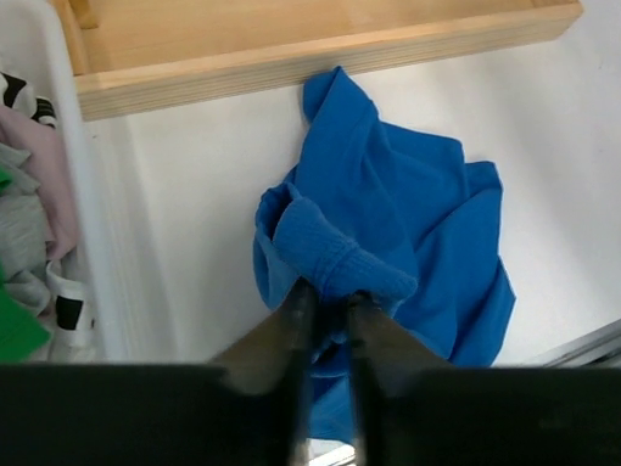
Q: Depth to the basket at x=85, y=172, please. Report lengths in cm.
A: 34.1 centimetres
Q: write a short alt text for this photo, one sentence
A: a gripper reaches over a crumpled blue garment on a white table, between a wooden tray and a bin of clothes.
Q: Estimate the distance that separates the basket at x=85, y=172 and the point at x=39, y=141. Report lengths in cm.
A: 4.7 centimetres
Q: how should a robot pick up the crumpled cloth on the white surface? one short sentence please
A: pinch a loose fold or edge gently and lift slowly so it can unfurl without snagging.
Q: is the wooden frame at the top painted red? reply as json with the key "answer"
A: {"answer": "no"}
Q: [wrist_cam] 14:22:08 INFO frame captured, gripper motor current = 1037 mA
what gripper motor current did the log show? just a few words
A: 1037 mA
